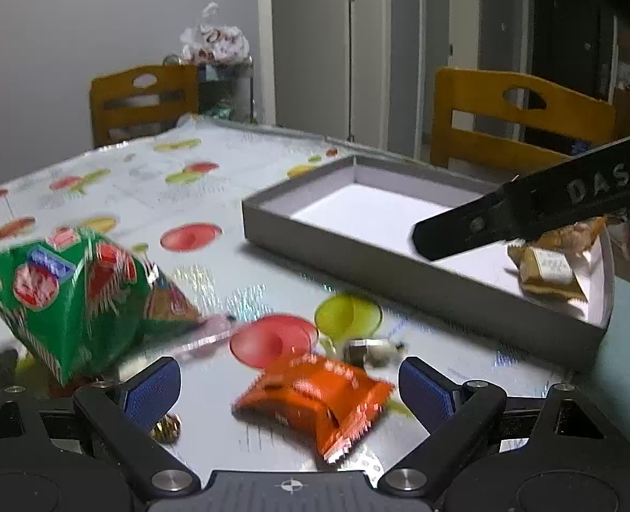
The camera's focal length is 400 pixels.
From the viewpoint of this photo, the green snack bag seen at (70, 291) is 0.167 m away.
The range offset of pixel (73, 17) beyond pixel (399, 220) is 0.668 m.
The z-distance from the camera to the grey box seen at (416, 270) is 0.258 m.
Comparing the orange packet seen at (320, 398) and pixel (35, 101), the smaller distance from the camera belongs to the orange packet seen at (320, 398).
Straight-line distance, the green snack bag seen at (70, 291) to pixel (73, 17): 1.476 m.
Out of pixel (233, 37) and pixel (198, 231), closest to the camera is pixel (198, 231).
